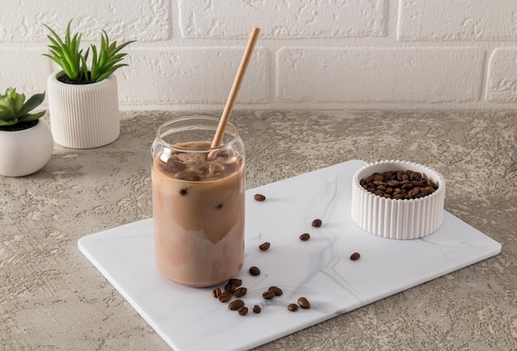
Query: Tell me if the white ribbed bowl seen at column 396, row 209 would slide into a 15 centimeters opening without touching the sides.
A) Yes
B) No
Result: A
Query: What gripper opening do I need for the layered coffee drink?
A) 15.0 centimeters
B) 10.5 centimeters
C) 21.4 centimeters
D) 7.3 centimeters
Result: D
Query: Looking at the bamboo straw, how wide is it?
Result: 0.6 centimeters.
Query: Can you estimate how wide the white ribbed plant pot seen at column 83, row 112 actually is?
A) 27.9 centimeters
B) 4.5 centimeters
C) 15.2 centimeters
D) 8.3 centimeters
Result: D
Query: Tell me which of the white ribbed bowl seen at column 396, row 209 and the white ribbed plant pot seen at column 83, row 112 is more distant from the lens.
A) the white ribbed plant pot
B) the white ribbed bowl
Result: A
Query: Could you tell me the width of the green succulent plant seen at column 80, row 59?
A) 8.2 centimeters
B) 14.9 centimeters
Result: A
